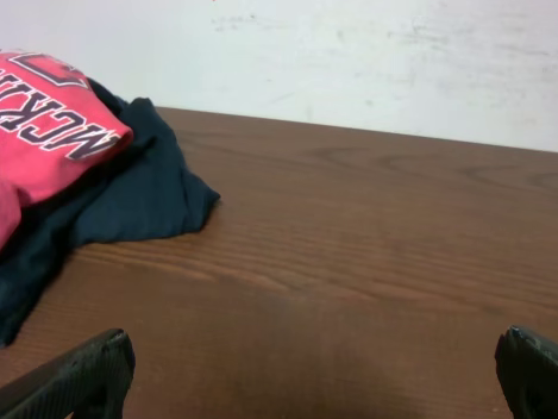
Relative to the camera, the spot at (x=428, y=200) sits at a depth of 43.8 centimetres.
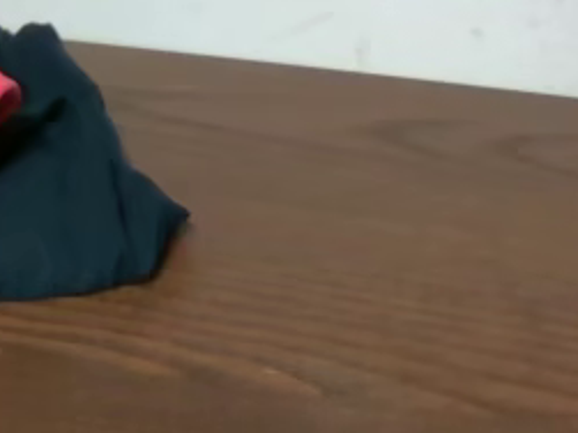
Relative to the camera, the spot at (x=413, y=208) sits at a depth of 44.3 centimetres.
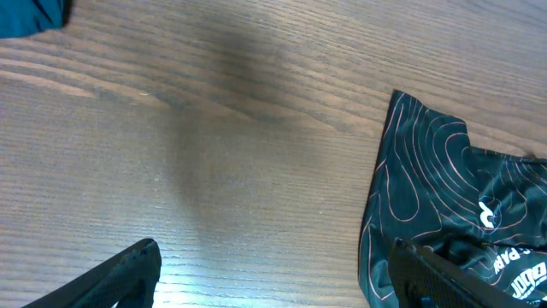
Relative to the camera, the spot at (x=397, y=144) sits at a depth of 29.9 centimetres.
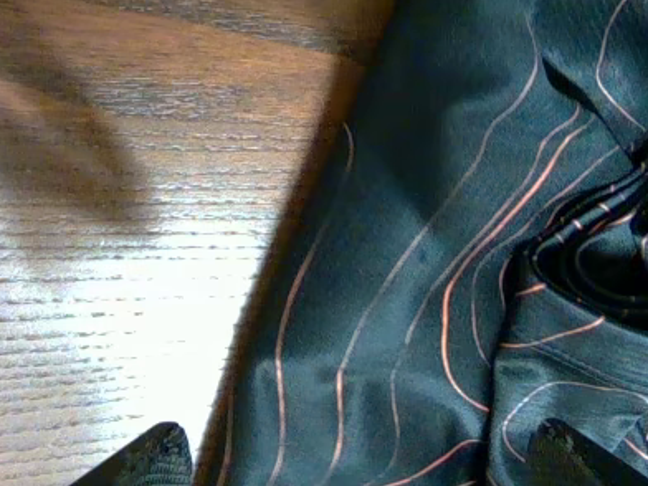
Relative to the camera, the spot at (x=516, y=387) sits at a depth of 16.0 centimetres.
